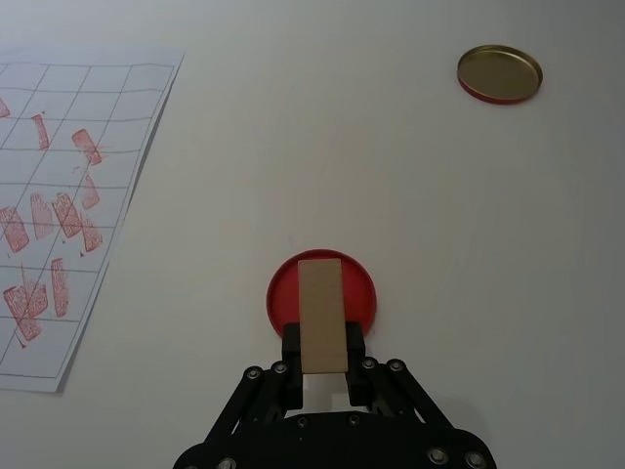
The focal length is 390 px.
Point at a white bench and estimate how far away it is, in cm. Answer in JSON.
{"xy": [391, 175], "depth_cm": 26.3}
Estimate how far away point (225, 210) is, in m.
0.260
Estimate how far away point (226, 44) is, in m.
0.329
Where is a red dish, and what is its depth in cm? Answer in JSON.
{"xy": [282, 294], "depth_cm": 22.1}
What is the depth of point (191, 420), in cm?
20.2
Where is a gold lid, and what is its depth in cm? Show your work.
Location: (499, 73)
Edge pixels: (456, 74), (542, 74)
Size in pixels = 542 - 456 = 86 px
True size ≈ 6.5 cm
Depth = focal length × true size / size in pixels = 390 × 6.5 / 86 = 29.5 cm
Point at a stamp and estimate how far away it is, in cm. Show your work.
Location: (321, 316)
Edge pixels: (319, 259), (325, 374)
Size in pixels = √((325 - 319)² + (374 - 259)²) = 115 px
True size ≈ 4.6 cm
Depth = focal length × true size / size in pixels = 390 × 4.6 / 115 = 15.6 cm
